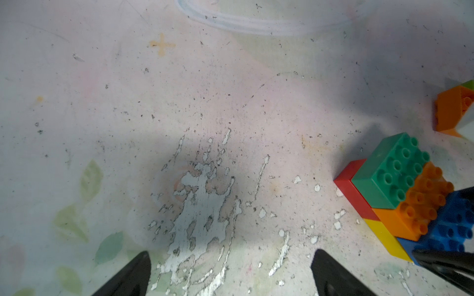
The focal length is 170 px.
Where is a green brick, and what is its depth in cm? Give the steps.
Position in the image: (384, 178)
Opposite edges: (367, 202), (416, 139)
Apparent size = sqrt((416 - 367)**2 + (202 - 139)**2) = 80 px
Physical size ~ 6.7 cm
Distance from the camera = focal length * physical size / apparent size = 170 * 6.7 / 80 = 14.2 cm
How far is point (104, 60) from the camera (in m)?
0.153
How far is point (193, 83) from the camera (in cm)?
16.3
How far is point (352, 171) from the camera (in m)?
0.163
